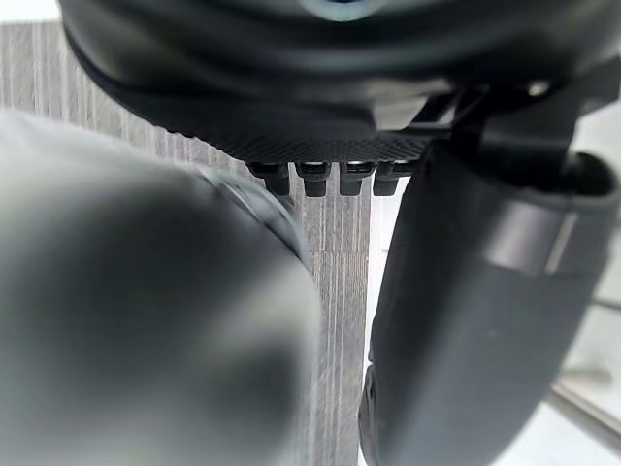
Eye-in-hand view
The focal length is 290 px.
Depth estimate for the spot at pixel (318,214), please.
59.3cm
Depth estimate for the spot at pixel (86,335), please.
6.6cm
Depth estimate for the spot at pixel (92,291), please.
7.6cm
